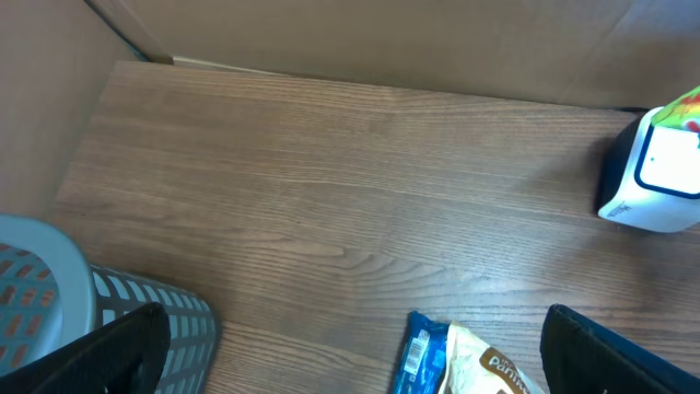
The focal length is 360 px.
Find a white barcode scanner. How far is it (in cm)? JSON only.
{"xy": [650, 178], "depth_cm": 38.9}
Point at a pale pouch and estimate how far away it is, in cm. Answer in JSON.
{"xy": [482, 372], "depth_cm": 38.5}
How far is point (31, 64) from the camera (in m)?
0.527
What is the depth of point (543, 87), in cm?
48.6
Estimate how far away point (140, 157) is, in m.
0.566
